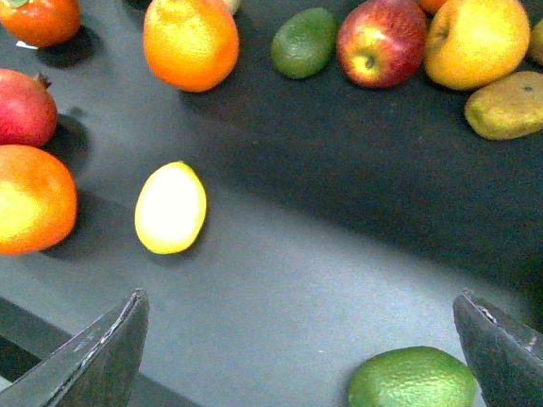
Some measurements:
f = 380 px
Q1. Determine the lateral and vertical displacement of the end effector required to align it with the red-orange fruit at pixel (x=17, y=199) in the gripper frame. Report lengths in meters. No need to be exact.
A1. left by 0.20 m, down by 0.06 m

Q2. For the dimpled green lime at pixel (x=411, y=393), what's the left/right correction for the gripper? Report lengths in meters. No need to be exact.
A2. right by 0.08 m

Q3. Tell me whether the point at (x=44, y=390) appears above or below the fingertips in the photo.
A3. below

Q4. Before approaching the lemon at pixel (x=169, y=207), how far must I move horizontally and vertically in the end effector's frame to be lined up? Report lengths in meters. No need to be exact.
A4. left by 0.09 m, down by 0.07 m

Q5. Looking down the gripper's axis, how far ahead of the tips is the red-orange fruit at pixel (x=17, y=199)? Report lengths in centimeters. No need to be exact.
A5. 18 cm

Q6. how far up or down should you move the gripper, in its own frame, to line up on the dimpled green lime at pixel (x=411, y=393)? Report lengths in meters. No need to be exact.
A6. down by 0.13 m

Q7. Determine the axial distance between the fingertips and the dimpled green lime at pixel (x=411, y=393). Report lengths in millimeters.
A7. 67 mm

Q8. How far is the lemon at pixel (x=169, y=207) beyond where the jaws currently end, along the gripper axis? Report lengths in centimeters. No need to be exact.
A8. 19 cm

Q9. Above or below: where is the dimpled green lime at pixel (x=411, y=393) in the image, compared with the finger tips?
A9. below

